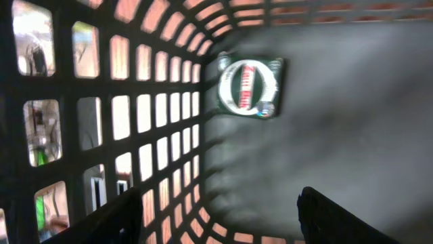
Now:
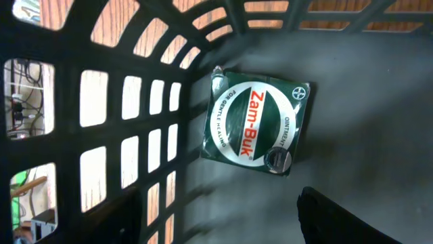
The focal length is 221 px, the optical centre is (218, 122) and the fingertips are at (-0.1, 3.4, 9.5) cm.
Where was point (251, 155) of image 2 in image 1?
[248, 107]
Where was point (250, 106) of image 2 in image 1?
[245, 75]
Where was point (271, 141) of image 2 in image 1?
[259, 97]
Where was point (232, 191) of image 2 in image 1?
[238, 137]
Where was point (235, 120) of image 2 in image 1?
[235, 86]
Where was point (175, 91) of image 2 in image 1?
[195, 69]
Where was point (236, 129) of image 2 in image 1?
[236, 91]
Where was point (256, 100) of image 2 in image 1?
[248, 71]
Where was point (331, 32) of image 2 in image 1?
[295, 25]
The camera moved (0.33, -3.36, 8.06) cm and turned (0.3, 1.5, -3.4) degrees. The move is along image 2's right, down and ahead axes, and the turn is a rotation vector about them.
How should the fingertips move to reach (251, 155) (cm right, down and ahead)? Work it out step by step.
In image 1: (248, 107)
Lens distortion: small
With the camera's turn undone = (248, 107) rotated by (-0.3, -1.5, 3.4) degrees = (243, 110)
Disparity in y = 110 − 155 = -45 px
Pixels from centre = 110 − 122 = -12 px
Depth = (focal length × move down − pixels from centre × move ahead) / disparity = (221 × (-3.36) − (-12) × 8.06) / (-45) = (-742.56 − (-96.72)) / (-45) = -645.84 / (-45) = 14.4 cm
Right of the camera = (x − centre x) × depth / focal length = (251 − 218) × 14.4 / 221 = 2.2 cm
Down from the camera = (y − centre y) × depth / focal length = (155 − 122) × 14.4 / 221 = 2.2 cm
Offset = (right, down, depth) − fingertips = (2.2, 2.2, 14.4) − (-0.1, 3.4, 9.5) = (2.3, -1.2, 4.9) cm
If I closed now, would that point be between the fingertips? no
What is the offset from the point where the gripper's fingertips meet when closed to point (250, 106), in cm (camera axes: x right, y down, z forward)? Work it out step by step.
In image 1: (245, 75)
Lens distortion: small
With the camera's turn undone = (245, 75) rotated by (-0.3, -1.5, 3.4) degrees = (242, 78)
Disparity in y = 78 − 106 = -28 px
Pixels from centre = 78 − 122 = -44 px
Depth = (focal length × move down − pixels from centre × move ahead) / disparity = (221 × (-3.36) − (-44) × 8.06) / (-28) = (-742.56 − (-354.64)) / (-28) = -387.92 / (-28) = 13.9 cm
Right of the camera = (x − centre x) × depth / focal length = (250 − 218) × 13.9 / 221 = 2.0 cm
Down from the camera = (y − centre y) × depth / focal length = (106 − 122) × 13.9 / 221 = -1.0 cm
Offset = (right, down, depth) − fingertips = (2.0, -1.0, 13.9) − (-0.1, 3.4, 9.5) = (2.1, -4.4, 4.4) cm
If I closed now, would that point be between the fingertips? no
